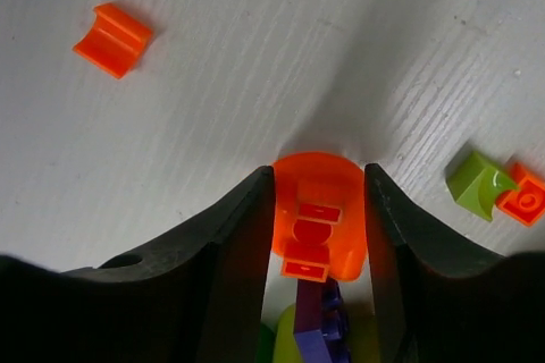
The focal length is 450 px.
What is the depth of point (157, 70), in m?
0.144
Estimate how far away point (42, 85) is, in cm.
14.5
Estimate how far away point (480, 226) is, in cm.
17.0
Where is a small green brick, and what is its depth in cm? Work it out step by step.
Position in the image: (475, 185)
Endpoints: (463, 206), (498, 166)
Size in the image = √((498 − 463)² + (206 − 166)²) = 53 px
Physical size ≈ 1.8 cm
Distance = focal length × physical size / size in the image = 450 × 1.8 / 53 = 15.3 cm
